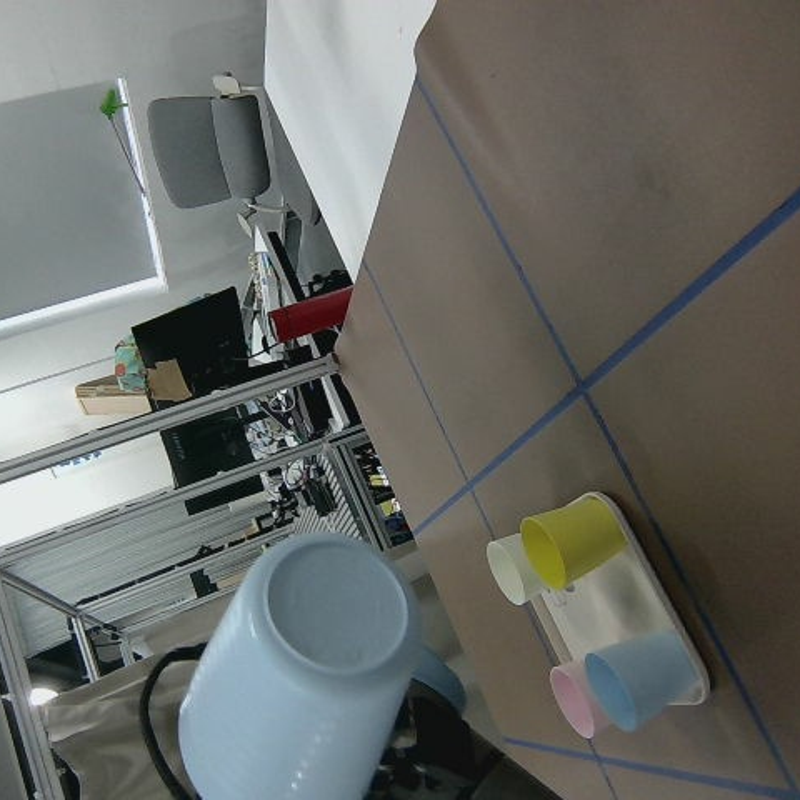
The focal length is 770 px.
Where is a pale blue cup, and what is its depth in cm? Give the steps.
Pixel: (637, 675)
Edges: (596, 699), (687, 653)
Size in pixels = sqrt((687 - 596)^2 + (699 - 653)^2) = 102 px
True size ≈ 10.1 cm
Depth = focal length * true size / size in pixels = 770 * 10.1 / 102 = 76.2 cm
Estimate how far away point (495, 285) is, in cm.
85.5
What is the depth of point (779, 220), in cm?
48.2
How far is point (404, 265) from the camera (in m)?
1.09
